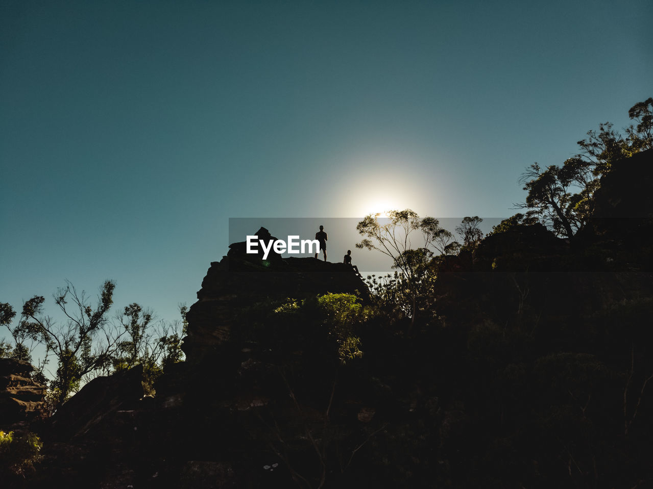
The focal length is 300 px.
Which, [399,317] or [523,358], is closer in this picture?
[523,358]

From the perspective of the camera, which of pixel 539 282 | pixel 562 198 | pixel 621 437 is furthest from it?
pixel 562 198

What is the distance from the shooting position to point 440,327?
2498cm

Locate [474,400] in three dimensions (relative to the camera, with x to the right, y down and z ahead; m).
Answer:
(10.16, 10.78, 20.36)

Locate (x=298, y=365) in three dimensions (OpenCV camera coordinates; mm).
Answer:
(-1716, 7548, 18310)

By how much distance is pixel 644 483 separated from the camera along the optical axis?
13.6 meters

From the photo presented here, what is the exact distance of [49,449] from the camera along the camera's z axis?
727 inches

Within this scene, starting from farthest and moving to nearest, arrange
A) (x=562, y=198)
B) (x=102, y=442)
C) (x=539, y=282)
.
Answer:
(x=562, y=198), (x=539, y=282), (x=102, y=442)

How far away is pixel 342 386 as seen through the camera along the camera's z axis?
808 inches

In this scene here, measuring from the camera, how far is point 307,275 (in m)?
27.3

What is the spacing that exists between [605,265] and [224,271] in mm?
33013

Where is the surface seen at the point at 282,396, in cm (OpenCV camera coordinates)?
(-305, 1056, 2047)

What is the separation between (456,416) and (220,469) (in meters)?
15.0

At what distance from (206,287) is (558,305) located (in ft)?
102

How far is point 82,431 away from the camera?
21.8 metres

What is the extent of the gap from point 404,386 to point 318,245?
45.6ft

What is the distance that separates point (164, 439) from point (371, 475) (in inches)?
542

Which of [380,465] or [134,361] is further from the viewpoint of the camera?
[134,361]

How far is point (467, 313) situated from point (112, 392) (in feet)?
103

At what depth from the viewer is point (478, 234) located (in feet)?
119

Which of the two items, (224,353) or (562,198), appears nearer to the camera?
(224,353)

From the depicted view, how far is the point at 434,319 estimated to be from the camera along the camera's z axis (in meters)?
25.3

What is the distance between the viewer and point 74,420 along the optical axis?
23.2 metres
